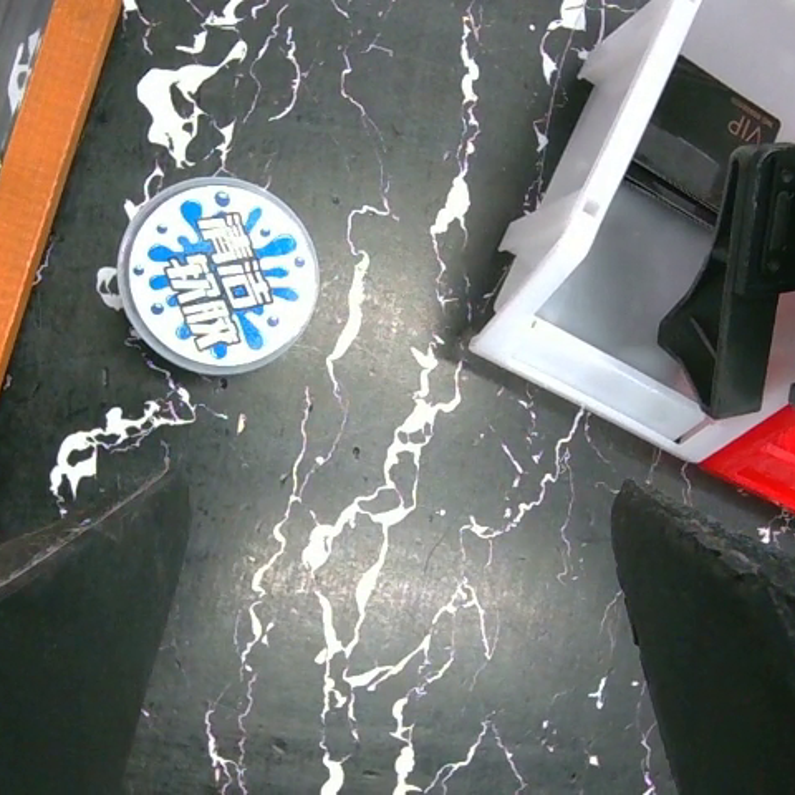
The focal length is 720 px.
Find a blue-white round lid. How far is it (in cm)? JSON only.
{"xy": [216, 277], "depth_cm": 23.1}
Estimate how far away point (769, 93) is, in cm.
31.5
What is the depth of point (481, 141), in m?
0.323
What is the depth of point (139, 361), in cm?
29.3
